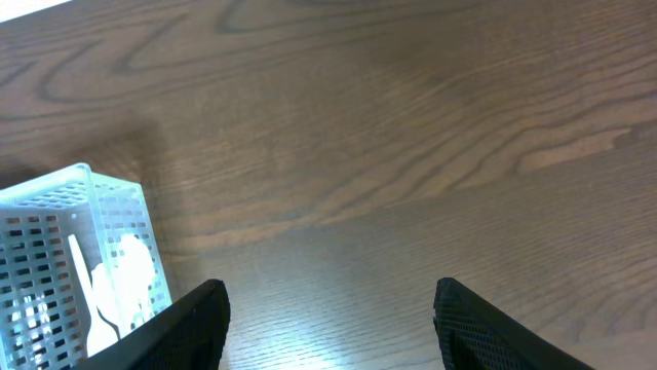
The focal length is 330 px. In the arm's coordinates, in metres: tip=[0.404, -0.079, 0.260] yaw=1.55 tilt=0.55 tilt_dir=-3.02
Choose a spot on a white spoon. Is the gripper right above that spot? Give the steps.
White spoon: at (101, 337)
Spot straight below the gripper: (348, 244)
Error right in the image: about -0.277 m
Error up in the image: about -0.106 m
Image right, in the arm's axes = (cos(yaw), sin(yaw)) = (cos(1.55), sin(1.55)) = (0.021, 1.000)
Image up, in the arm's axes = (-sin(yaw), cos(yaw)) = (-1.000, 0.021)
Move = error right * image right + error up * image up = -0.277 * (0.021, 1.000) + (-0.106) * (-1.000, 0.021) = (0.100, -0.279) m
Target = tip + move = (0.404, -0.079) + (0.100, -0.279) = (0.504, -0.358) m
Distance to move = sqrt(0.100^2 + (-0.279)^2) = 0.296 m
Lined up (within 0.02 m)? 0.296 >= 0.02, so no
